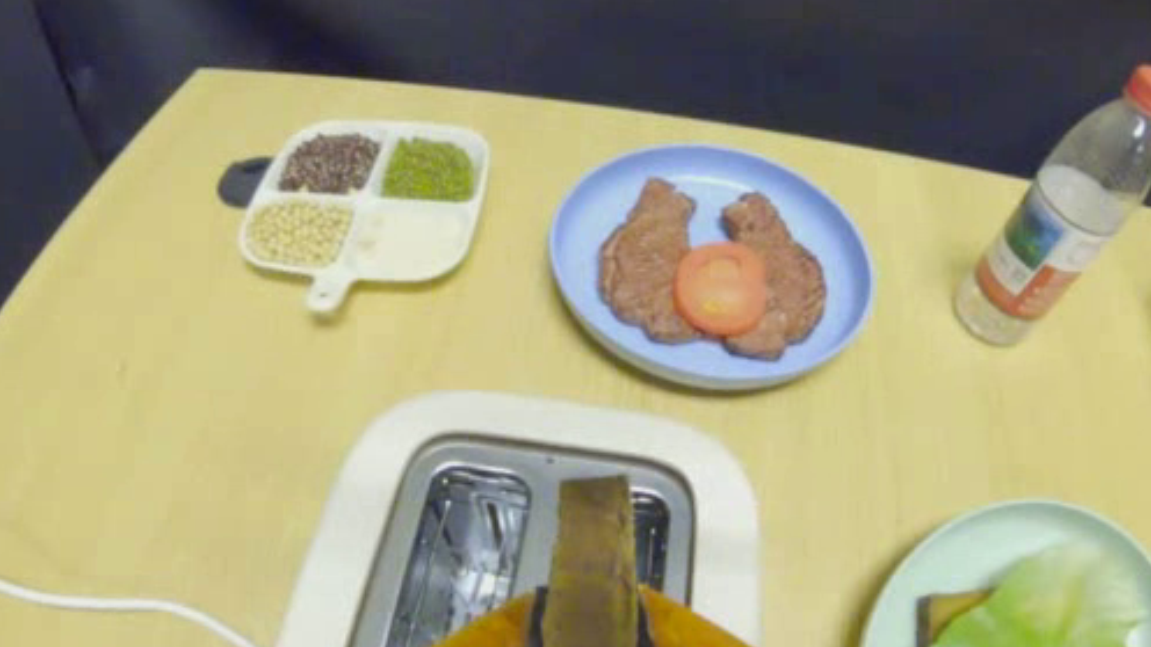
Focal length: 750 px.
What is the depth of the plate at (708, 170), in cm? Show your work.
Physical span: about 20.6 cm
Opposite edges: (550, 236), (869, 299)
Span in the image = sqrt((869 - 550)^2 + (299 - 236)^2) = 325 px
Distance = focal length * physical span / span in the image = 750 * 20.6 / 325 = 47.5 cm
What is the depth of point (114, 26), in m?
0.612
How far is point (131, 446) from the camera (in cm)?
34.1
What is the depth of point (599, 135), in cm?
57.1
